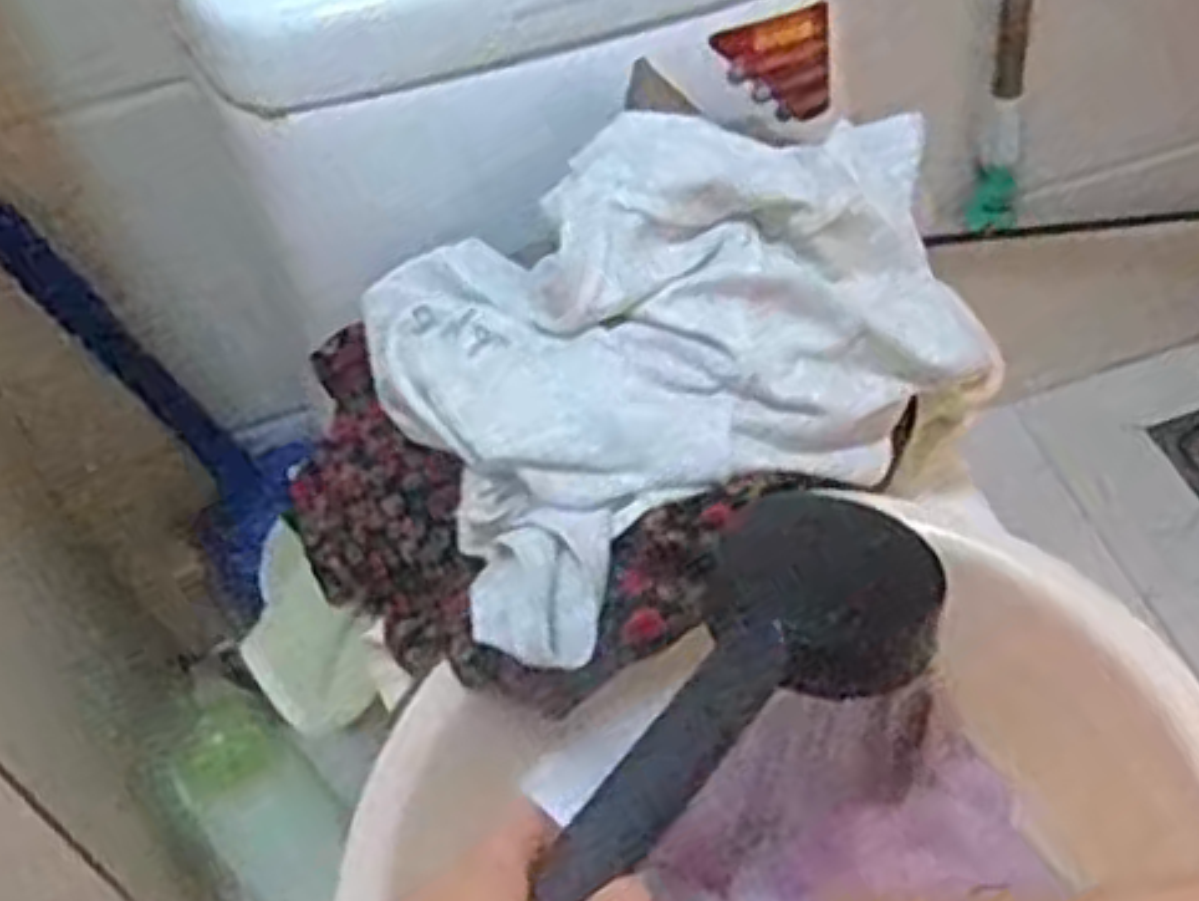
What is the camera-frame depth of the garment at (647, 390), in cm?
63.7
